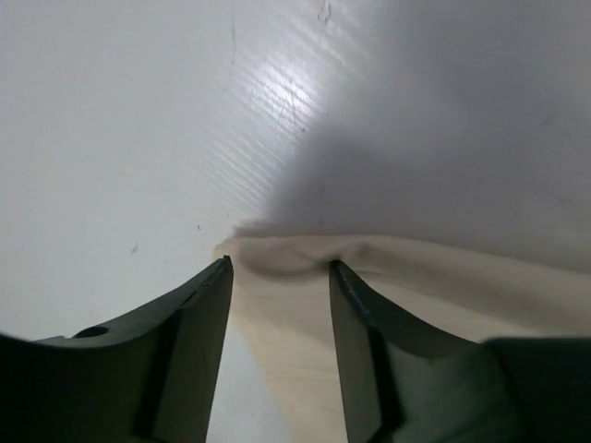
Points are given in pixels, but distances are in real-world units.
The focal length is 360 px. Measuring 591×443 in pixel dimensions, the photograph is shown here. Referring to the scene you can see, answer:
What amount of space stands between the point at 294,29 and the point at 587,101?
0.10 metres

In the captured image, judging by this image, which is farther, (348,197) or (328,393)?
(328,393)

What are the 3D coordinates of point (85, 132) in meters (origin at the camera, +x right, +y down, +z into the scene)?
(-0.103, -0.045, 0.177)

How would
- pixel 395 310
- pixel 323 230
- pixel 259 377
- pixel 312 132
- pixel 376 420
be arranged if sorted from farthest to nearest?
1. pixel 259 377
2. pixel 323 230
3. pixel 312 132
4. pixel 395 310
5. pixel 376 420

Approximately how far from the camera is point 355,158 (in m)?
0.14

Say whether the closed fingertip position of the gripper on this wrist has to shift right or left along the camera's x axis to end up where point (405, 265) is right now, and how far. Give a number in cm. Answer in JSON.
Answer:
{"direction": "right", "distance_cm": 5.3}

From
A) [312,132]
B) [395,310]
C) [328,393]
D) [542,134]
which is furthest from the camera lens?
[328,393]

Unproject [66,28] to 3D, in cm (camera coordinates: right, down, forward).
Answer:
(-9.6, -8.3, 15.1)

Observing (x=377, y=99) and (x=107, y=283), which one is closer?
(x=377, y=99)

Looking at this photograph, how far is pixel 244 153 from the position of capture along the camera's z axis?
15.5cm

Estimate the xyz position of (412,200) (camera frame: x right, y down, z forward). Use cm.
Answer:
(4.7, -0.9, 14.2)

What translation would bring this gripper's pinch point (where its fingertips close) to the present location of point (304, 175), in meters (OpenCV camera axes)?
(0.010, -0.038, 0.002)

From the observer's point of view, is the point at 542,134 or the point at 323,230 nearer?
the point at 542,134

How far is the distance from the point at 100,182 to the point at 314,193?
0.389ft

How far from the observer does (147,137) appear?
6.55 inches

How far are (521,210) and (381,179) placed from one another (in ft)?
0.17

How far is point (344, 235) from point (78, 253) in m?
0.18

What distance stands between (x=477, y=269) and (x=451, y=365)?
0.12 m

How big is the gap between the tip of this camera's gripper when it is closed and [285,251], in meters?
0.02

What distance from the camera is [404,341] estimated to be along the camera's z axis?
2.79 inches

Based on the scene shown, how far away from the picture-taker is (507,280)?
0.464 ft

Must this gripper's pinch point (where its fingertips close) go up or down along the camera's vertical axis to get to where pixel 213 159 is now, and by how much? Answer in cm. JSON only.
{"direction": "up", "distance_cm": 4.7}

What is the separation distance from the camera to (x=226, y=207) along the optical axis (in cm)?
17.3

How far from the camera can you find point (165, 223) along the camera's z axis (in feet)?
0.63

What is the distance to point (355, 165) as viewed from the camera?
14.2 cm

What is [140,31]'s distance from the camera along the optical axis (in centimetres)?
14.1

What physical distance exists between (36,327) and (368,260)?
0.31 metres
